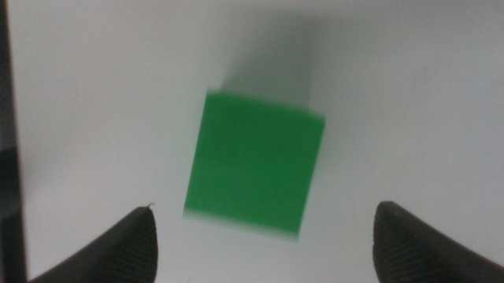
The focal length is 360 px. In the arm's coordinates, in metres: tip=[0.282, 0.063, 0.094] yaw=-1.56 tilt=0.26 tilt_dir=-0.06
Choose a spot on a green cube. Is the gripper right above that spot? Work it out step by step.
Green cube: at (260, 137)
Going straight down, the gripper lands at: (263, 202)
Offset right in the picture ≈ 0.000 m
Offset up in the picture ≈ 0.027 m
Picture right, in the arm's axes = (cos(yaw), sin(yaw)) = (cos(-1.56), sin(-1.56)) = (0.011, -1.000)
Picture up, in the arm's axes = (-sin(yaw), cos(yaw)) = (1.000, 0.011)
Move = offset right × picture right + offset up × picture up = 0.000 × (0.011, -1.000) + 0.027 × (1.000, 0.011) = (0.027, 0.000) m
Goal = tip + move = (0.282, 0.063) + (0.027, 0.000) = (0.309, 0.063) m
Distance to move = √(0.027² + 0.000²) = 0.027 m
Lined up (within 0.02 m)? 0.027 ≥ 0.02, so no
